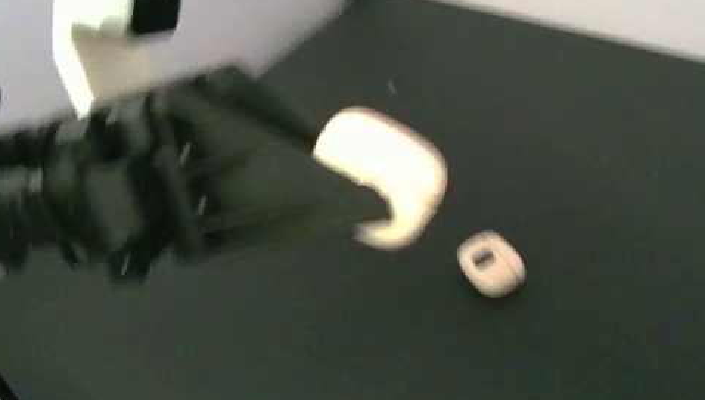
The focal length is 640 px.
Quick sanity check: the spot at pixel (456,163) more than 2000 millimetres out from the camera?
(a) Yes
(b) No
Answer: b
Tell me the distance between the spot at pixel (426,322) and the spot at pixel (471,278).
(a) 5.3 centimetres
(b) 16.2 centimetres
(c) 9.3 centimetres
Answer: a
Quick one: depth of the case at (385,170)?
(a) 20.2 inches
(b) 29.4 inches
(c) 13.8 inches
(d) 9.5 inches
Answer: d
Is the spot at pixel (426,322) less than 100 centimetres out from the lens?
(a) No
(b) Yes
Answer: b
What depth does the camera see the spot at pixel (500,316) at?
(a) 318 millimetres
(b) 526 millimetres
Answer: b
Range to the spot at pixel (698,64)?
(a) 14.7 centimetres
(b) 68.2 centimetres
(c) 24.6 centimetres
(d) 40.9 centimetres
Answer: b
